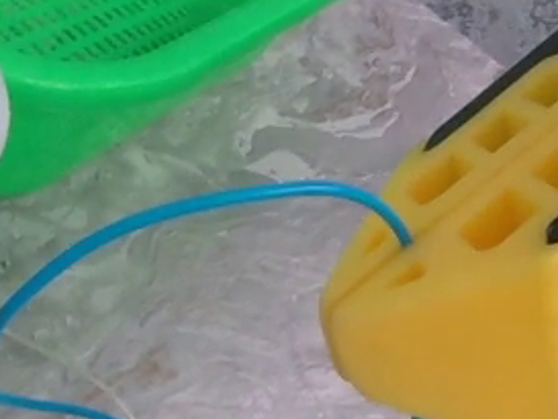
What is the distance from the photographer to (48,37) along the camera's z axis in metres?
0.38

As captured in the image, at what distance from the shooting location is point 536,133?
4.51 inches

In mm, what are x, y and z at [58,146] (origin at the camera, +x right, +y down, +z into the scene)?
(-72, -20, 285)

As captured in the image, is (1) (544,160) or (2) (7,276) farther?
(2) (7,276)

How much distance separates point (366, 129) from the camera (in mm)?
443

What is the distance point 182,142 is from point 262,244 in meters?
0.06

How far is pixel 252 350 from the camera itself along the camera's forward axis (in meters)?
0.32

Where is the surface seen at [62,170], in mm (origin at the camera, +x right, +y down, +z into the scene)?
(-79, -13, 315)

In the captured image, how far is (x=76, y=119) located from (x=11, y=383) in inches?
3.50

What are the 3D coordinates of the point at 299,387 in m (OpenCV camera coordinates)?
(0.008, 0.071, 0.317)

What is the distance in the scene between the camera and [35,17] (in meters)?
0.38

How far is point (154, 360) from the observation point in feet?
0.98

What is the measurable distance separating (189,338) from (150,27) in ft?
0.56

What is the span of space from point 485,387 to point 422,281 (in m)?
0.02

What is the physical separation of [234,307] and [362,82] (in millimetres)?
190

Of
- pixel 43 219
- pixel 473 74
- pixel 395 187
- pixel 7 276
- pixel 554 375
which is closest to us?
pixel 554 375

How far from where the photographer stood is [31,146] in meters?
0.28

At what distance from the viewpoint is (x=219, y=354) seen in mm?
313

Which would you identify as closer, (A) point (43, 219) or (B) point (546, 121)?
(B) point (546, 121)

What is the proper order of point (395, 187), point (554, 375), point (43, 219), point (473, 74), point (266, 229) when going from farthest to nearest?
point (473, 74)
point (266, 229)
point (43, 219)
point (395, 187)
point (554, 375)

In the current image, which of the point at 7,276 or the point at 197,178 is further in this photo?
the point at 197,178

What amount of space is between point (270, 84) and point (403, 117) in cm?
8.3

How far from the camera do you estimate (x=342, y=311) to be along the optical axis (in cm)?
11.2
